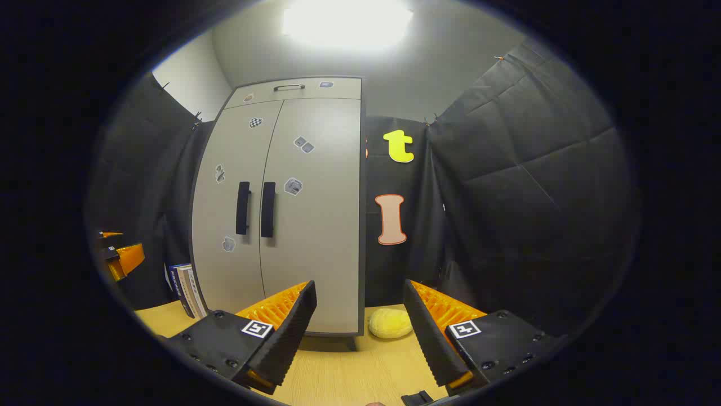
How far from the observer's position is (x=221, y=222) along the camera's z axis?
339 millimetres

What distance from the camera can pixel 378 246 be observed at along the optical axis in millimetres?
1019

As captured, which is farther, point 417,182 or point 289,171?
point 417,182

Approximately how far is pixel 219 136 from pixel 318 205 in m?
0.391

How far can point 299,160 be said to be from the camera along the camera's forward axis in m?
0.389

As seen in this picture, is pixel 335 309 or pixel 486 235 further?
pixel 486 235

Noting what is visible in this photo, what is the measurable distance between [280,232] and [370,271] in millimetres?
766

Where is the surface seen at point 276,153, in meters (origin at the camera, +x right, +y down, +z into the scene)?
(-0.206, -0.146, 0.383)

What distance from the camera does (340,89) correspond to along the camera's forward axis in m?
0.437

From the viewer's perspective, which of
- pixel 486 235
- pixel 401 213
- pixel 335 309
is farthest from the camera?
pixel 401 213

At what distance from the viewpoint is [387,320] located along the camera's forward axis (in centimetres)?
55.4

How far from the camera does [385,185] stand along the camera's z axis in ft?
3.488

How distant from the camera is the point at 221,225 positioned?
1.106ft

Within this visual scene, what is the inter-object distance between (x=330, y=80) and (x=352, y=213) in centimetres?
48.3

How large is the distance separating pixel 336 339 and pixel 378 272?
22.69 inches

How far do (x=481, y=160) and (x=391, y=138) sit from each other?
25.46 inches

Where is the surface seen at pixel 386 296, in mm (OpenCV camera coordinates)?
(152, 618, 978)

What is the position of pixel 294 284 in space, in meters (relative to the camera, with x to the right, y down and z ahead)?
(-0.148, 0.192, 0.344)

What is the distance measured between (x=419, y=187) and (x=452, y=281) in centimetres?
65.5

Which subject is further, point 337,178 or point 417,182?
point 417,182

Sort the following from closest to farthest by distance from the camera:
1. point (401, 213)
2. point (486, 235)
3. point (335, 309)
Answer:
point (335, 309) < point (486, 235) < point (401, 213)

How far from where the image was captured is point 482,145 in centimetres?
56.3

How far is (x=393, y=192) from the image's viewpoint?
3.478ft
